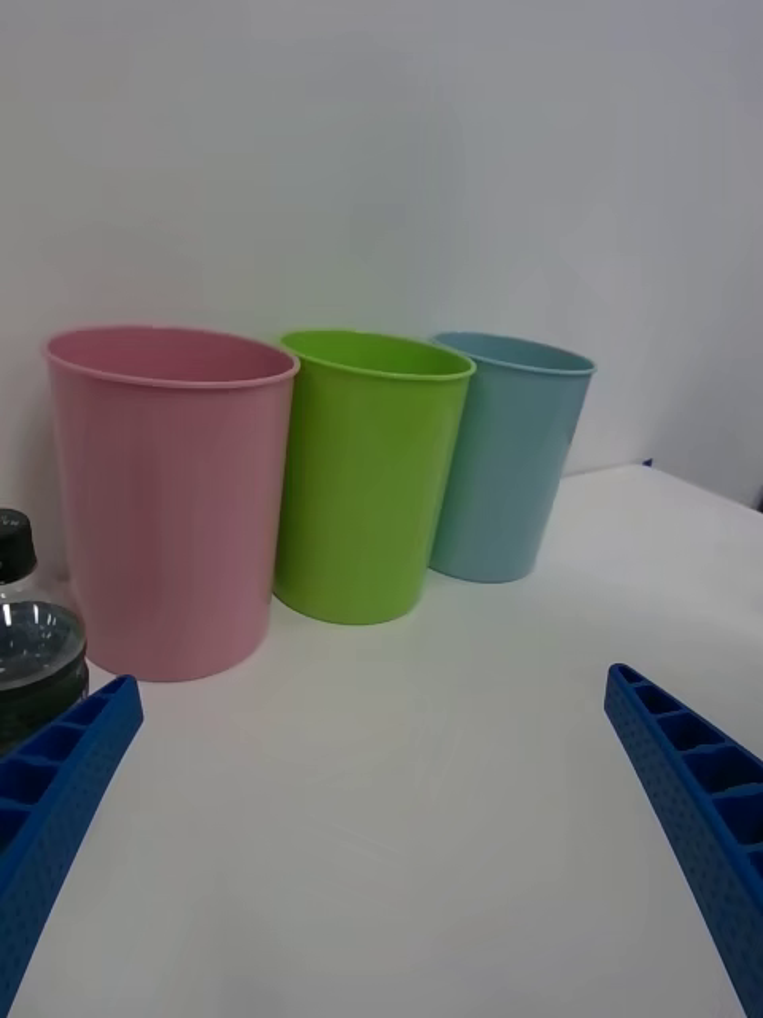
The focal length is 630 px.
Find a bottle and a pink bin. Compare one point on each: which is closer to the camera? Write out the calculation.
Bottle: at (40, 652), depth: about 27.5 cm
Pink bin: at (170, 474), depth: about 37.7 cm
Depths: 27.5 < 37.7
Closer: bottle
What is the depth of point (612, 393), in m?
0.896
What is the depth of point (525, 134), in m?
0.626
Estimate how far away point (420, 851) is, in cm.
33.9
